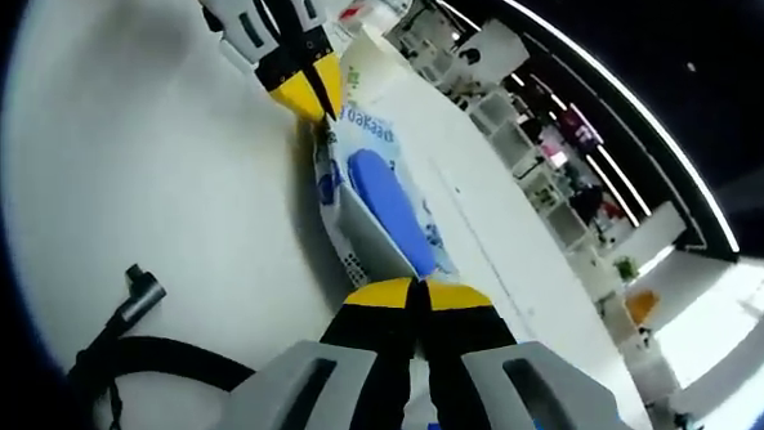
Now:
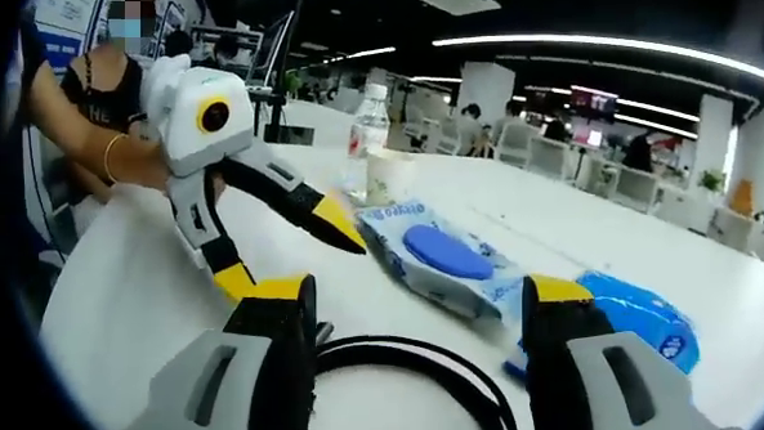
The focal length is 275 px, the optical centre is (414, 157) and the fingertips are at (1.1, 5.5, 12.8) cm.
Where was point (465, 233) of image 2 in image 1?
[419, 197]
